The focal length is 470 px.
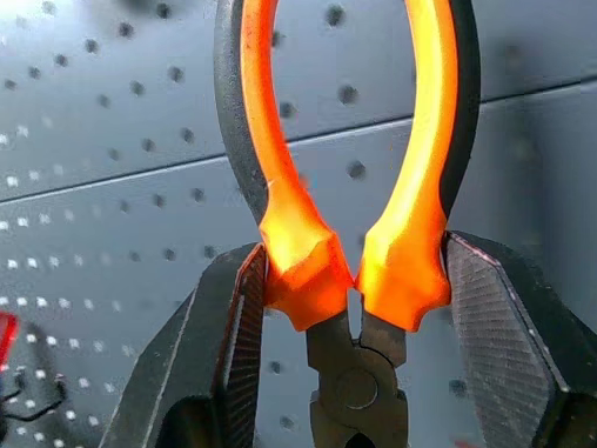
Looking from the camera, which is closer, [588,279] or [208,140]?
[588,279]

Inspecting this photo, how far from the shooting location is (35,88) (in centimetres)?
23.4

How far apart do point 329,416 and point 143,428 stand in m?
0.049

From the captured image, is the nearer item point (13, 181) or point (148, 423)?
point (148, 423)

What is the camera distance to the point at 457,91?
0.283 feet

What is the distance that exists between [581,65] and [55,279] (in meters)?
0.260

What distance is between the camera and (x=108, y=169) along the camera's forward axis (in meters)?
0.219

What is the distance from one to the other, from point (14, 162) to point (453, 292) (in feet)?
0.832

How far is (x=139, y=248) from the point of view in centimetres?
21.8

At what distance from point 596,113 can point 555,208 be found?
0.094ft

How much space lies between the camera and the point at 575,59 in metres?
0.124

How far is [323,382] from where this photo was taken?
0.314 ft

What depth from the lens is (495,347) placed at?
7.2 cm

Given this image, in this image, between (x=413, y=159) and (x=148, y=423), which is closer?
(x=148, y=423)

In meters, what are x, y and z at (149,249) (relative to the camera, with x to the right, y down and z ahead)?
(-0.068, 0.012, 0.214)

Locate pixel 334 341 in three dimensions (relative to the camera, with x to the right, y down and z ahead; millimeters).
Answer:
(7, 24, 95)

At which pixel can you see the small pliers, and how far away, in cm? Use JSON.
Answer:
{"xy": [309, 255], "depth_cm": 8.9}

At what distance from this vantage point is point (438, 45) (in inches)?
3.36
